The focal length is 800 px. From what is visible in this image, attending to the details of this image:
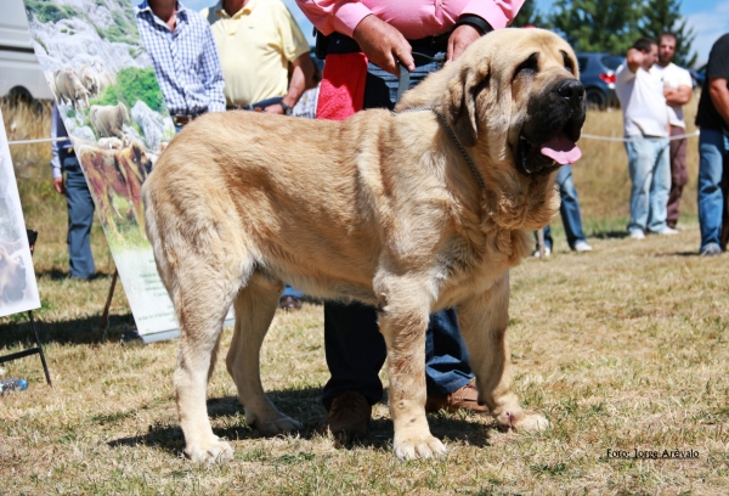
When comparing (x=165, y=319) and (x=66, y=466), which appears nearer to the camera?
(x=66, y=466)

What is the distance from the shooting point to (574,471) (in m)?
2.96

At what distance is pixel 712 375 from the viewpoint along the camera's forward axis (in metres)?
4.22

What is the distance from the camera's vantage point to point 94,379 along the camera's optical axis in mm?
5152

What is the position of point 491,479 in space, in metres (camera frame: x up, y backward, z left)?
(-0.86, -2.96, -0.47)

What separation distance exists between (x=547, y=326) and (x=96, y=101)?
3701mm

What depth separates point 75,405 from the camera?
4.52m

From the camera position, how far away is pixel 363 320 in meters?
4.01

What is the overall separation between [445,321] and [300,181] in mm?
1162

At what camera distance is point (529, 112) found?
3.12m

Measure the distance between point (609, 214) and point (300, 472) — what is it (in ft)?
47.7

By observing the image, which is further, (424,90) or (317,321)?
(317,321)

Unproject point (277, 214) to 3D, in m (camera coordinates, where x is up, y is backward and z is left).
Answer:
(0.15, -3.69, 0.40)

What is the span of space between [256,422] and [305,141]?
142 cm

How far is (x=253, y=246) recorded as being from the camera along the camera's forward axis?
12.3ft

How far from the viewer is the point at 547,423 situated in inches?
142

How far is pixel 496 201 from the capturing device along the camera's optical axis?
3270 mm

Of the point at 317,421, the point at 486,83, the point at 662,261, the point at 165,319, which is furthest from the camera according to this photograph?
the point at 662,261

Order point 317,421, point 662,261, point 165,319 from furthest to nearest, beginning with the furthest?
point 662,261 → point 165,319 → point 317,421

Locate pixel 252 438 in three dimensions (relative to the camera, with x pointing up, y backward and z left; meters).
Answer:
(-0.92, -3.88, 0.55)

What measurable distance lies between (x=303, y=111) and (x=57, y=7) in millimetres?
4193

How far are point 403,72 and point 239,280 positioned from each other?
124 centimetres

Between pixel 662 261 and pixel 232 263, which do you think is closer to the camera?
pixel 232 263
